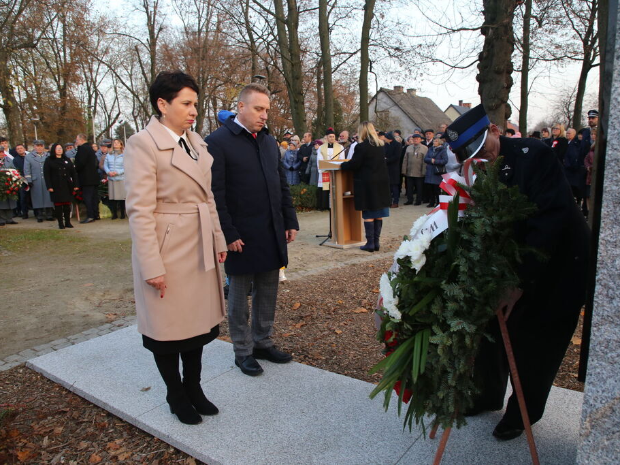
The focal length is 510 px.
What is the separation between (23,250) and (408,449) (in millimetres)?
9048

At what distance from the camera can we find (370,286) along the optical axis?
6.42 m

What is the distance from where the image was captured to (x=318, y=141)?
1429 cm

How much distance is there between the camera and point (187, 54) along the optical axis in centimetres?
2937

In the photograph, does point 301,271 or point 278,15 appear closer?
point 301,271

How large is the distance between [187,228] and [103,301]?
384 centimetres

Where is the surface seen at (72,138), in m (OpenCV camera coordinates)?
(-15.81, -6.25, 34.27)

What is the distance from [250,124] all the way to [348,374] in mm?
2029

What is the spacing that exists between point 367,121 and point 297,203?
6345mm

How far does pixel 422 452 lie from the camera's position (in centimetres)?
278

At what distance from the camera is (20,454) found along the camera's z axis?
303 cm

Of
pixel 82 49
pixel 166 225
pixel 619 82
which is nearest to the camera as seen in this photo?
pixel 619 82

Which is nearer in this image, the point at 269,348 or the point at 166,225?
the point at 166,225

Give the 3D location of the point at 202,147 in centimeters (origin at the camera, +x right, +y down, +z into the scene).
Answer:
(-66, -52, 316)

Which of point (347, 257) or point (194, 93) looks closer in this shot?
point (194, 93)

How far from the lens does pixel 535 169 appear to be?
241 cm

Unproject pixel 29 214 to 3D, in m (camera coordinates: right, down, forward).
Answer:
(-8.86, -0.58, 16.26)

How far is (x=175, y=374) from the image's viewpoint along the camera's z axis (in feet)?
10.3

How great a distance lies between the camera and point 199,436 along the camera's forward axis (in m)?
3.01

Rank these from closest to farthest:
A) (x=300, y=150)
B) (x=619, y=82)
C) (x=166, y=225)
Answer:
(x=619, y=82)
(x=166, y=225)
(x=300, y=150)

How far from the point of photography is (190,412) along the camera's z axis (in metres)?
3.16

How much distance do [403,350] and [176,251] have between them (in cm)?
138

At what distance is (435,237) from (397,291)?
1.01ft
